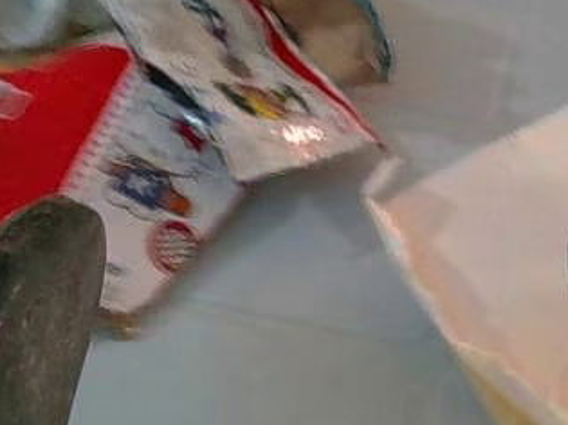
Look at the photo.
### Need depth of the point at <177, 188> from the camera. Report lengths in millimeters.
~196 mm

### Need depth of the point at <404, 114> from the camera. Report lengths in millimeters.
~278 mm

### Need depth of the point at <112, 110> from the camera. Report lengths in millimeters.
~202 mm

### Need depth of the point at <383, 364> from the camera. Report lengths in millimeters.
~185 mm

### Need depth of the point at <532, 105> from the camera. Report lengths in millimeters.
~293 mm

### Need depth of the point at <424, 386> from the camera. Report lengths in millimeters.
~181 mm

